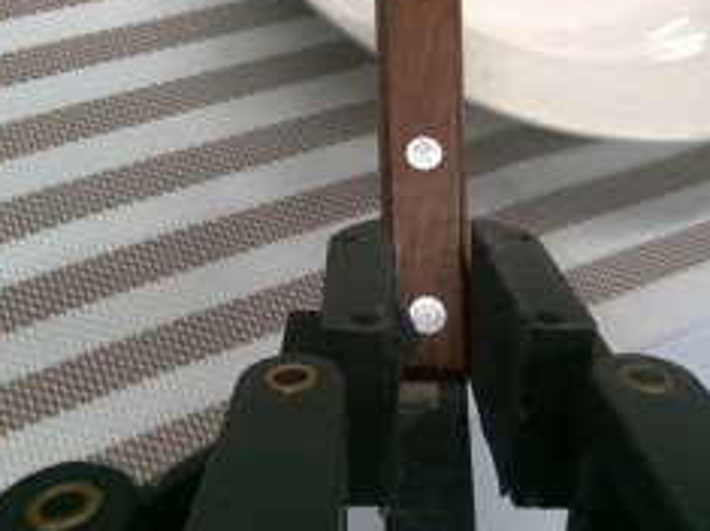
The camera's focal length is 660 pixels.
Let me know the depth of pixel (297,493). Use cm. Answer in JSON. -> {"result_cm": 5.6}
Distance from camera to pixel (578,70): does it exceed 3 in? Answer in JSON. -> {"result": true}
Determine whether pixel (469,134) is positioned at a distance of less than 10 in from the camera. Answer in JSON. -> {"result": true}
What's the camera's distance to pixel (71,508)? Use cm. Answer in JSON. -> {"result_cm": 6.1}
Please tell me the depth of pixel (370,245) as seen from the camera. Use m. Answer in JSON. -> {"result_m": 0.094}
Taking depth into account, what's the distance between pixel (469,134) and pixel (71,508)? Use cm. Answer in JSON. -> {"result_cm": 15.2}
